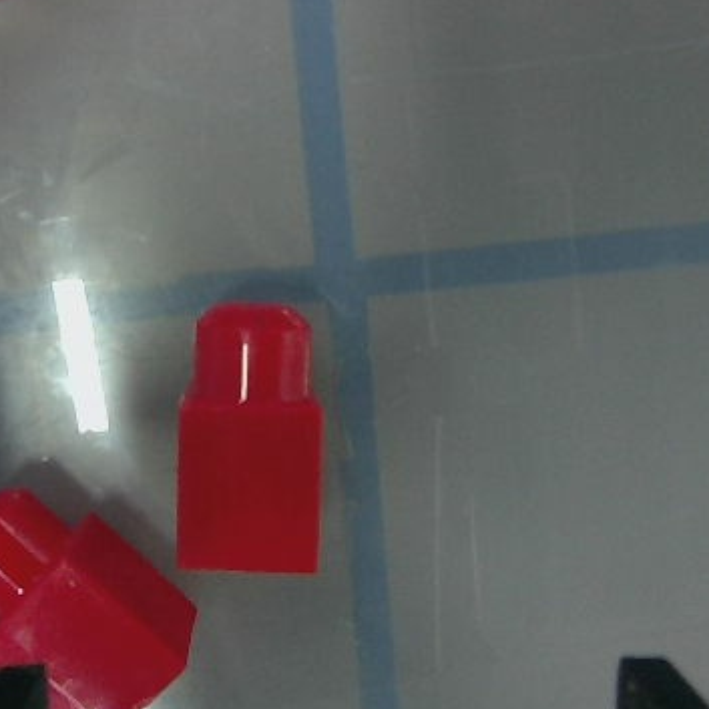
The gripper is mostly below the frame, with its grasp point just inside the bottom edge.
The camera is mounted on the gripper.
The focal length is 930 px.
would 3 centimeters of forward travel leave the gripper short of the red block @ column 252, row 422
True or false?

True

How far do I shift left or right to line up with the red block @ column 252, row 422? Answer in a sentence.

Lining my fingers up with the red block @ column 252, row 422 takes a sideways move of 1.3 centimeters left.

